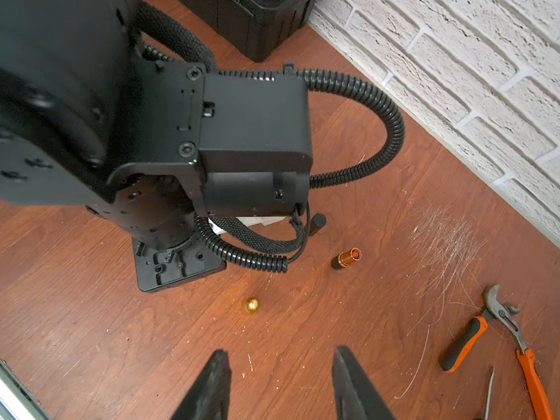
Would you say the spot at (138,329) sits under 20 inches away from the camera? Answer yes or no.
yes

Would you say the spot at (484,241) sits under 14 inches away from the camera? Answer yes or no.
no

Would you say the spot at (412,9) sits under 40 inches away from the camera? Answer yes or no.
yes

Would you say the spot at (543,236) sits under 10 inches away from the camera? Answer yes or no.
no

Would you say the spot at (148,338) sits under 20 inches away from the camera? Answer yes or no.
yes

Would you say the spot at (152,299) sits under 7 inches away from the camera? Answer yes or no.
no

